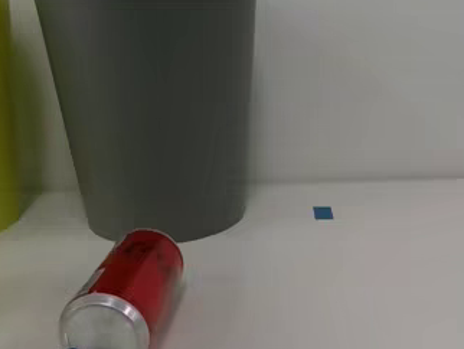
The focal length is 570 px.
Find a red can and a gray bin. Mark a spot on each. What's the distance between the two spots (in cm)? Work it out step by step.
Red can: at (127, 299), depth ≈ 31.9 cm
Gray bin: at (147, 103), depth ≈ 46.4 cm
Offset across the image ≈ 13.7 cm
Depth offset = 46.4 - 31.9 = 14.5 cm
Straight-line distance = sqrt(offset across the image^2 + depth offset^2) = sqrt(13.7^2 + 14.5^2) = 19.9 cm
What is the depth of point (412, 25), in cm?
63.9
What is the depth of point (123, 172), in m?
0.489
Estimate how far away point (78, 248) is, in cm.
50.8
